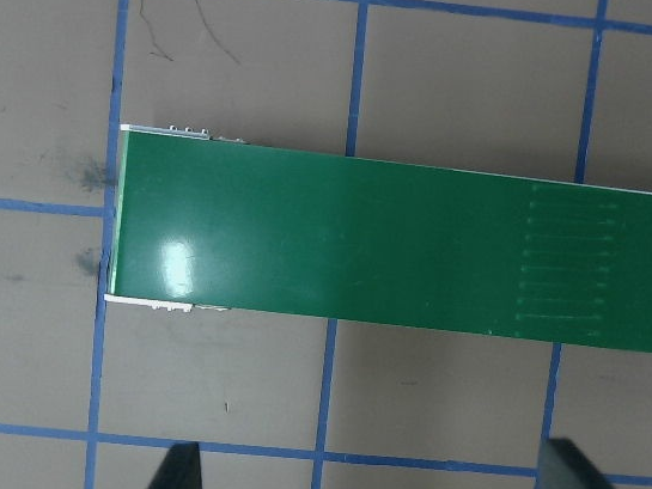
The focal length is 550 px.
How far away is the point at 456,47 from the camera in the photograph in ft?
1.870

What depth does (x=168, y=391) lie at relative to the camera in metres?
0.582

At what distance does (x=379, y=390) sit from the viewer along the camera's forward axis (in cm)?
58.7

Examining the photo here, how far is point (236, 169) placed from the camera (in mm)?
498

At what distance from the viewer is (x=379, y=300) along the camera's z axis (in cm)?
50.4

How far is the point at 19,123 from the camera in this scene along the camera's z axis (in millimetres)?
564

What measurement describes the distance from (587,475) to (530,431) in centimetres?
51.9

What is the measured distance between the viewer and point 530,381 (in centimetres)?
59.0

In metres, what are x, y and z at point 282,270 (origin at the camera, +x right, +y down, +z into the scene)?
(-0.039, 0.024, 0.503)

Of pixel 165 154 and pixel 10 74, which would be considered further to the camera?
pixel 10 74

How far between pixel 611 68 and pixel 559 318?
27.3 cm

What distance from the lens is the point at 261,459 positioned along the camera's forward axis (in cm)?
58.8

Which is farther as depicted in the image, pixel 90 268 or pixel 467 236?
pixel 90 268

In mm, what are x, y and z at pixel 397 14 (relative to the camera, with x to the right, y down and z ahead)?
(73, -235, 567)

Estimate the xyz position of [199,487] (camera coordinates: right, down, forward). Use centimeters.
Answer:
(-3.3, 6.3, 14.3)

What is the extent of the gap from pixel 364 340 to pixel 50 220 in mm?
348

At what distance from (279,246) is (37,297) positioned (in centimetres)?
27.2

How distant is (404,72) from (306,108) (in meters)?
0.107

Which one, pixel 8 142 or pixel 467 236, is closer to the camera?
pixel 467 236

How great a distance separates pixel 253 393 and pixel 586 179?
0.417 m

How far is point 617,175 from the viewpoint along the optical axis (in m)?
0.580
